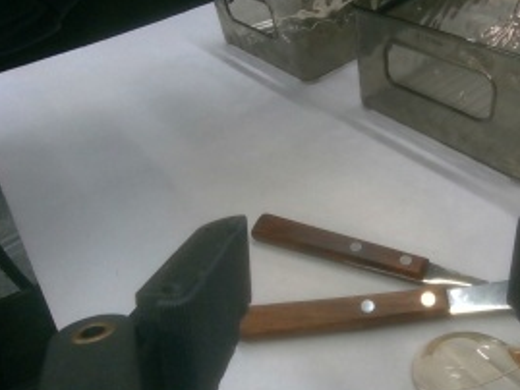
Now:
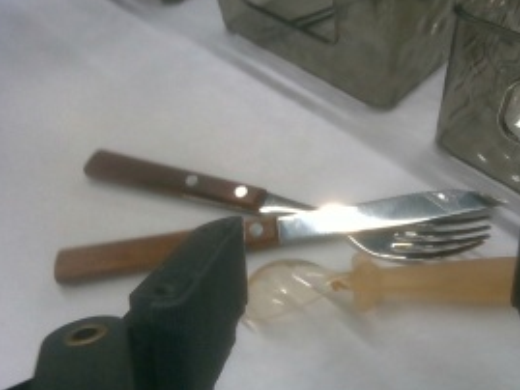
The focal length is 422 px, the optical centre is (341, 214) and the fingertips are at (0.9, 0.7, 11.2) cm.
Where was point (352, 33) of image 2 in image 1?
[506, 113]
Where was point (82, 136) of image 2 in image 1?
[243, 200]
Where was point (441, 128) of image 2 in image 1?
out of view
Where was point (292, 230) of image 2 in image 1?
[462, 301]
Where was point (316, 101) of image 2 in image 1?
[459, 174]
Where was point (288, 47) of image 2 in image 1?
[430, 123]
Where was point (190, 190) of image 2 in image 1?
[352, 256]
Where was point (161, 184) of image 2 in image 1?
[324, 248]
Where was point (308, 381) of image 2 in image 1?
out of view
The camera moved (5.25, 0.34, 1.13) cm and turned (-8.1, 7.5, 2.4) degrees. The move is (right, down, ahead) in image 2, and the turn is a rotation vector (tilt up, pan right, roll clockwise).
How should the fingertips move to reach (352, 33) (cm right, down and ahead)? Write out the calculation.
Match in image 1: (506, 113)
Lens distortion: small
Without the rotation = (506, 113) rotated by (8.1, -7.5, -2.4) degrees = (445, 47)
Disparity in x = 445 − 352 = 93 px
Pixels from centre = 445 − 341 = 104 px
Depth = (focal length × move right − pixels from centre × move ahead) ÷ disparity = (422 × 5.25 − 104 × 1.13) ÷ 93 = (2215.5 − 117.52) ÷ 93 = 2097.98 ÷ 93 = 22.6 cm
Right of the camera = (x − centre x) × depth ÷ focal length = (352 − 341) × 22.6 ÷ 422 = 0.6 cm
Down from the camera = (y − centre y) × depth ÷ focal length = (33 − 214) × 22.6 ÷ 422 = -9.7 cm
From the fingertips = (right, down, depth) − fingertips = (0.6, -9.7, 22.6) − (0.9, 0.7, 11.2) = (-0.3, -10.4, 11.4) cm
Between the fingers? no
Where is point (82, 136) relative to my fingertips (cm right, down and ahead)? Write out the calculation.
Match in image 1: (243, 200)
Lens distortion: small
Without the rotation = (243, 200) rotated by (8.1, -7.5, -2.4) degrees = (179, 143)
Disparity in x = 179 − 82 = 97 px
Pixels from centre = 179 − 341 = -162 px
Depth = (focal length × move right − pixels from centre × move ahead) ÷ disparity = (422 × 5.25 − (-162) × 1.13) ÷ 97 = (2215.5 − (-183.06)) ÷ 97 = 2398.56 ÷ 97 = 24.7 cm
Right of the camera = (x − centre x) × depth ÷ focal length = (82 − 341) × 24.7 ÷ 422 = -15.2 cm
Down from the camera = (y − centre y) × depth ÷ focal length = (136 − 214) × 24.7 ÷ 422 = -4.6 cm
From the fingertips = (right, down, depth) − fingertips = (-15.2, -4.6, 24.7) − (0.9, 0.7, 11.2) = (-16.1, -5.3, 13.5) cm
Between the fingers? no
